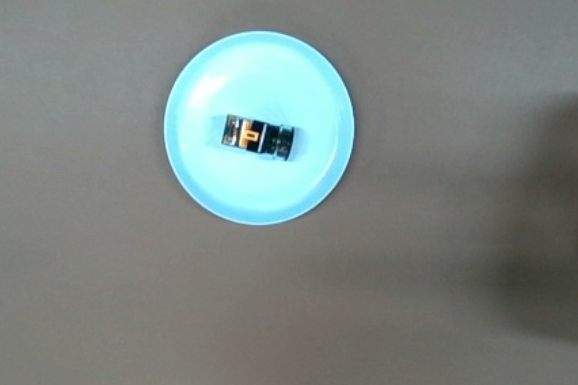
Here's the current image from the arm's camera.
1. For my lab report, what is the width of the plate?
7.4in
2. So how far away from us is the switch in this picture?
19.6in
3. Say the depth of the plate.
21.3in
